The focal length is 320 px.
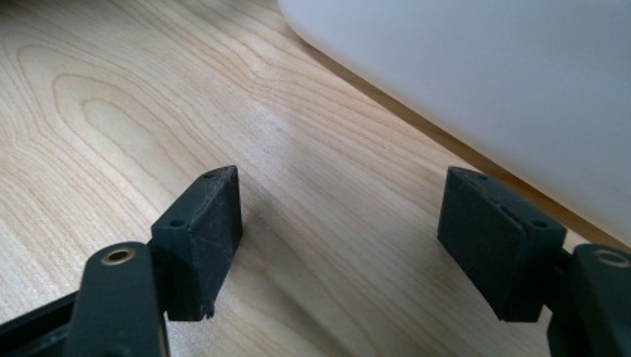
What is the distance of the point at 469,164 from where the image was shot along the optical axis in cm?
11.8

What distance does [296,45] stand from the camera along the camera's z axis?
147 mm

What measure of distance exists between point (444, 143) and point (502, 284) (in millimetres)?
67

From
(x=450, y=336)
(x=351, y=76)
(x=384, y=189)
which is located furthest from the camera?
(x=351, y=76)

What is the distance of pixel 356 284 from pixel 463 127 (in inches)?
2.38

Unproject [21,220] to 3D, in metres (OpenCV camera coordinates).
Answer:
(-0.097, 0.014, 0.107)

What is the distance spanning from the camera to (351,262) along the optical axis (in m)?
0.101

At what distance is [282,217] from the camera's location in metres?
0.107

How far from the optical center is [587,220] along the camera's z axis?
9.8 cm

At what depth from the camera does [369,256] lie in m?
0.101

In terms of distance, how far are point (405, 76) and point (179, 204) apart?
0.079m

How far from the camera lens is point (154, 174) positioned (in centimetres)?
11.5

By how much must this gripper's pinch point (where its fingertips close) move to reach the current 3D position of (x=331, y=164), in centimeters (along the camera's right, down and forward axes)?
(-0.3, -1.2, 0.5)

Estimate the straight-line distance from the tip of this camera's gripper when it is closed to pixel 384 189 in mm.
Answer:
16

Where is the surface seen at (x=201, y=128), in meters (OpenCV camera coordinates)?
(-0.044, -0.019, 0.125)

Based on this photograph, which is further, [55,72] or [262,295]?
[55,72]

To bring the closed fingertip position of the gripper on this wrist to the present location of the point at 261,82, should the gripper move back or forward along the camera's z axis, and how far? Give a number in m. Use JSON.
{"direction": "forward", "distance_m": 0.024}

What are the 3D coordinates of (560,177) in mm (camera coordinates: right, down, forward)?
(70, 0, 92)

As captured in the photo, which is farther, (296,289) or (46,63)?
(46,63)

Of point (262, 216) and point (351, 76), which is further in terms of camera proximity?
point (351, 76)

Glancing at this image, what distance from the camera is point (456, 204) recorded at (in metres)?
0.084

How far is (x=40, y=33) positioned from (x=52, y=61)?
23 millimetres

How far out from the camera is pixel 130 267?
0.061 metres

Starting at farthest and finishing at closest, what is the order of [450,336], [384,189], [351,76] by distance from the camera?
1. [351,76]
2. [384,189]
3. [450,336]

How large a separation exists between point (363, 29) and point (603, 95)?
0.066m

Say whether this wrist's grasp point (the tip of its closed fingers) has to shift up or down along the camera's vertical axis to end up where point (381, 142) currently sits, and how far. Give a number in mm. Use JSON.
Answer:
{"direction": "up", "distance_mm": 20}

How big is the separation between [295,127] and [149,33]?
8.9 centimetres
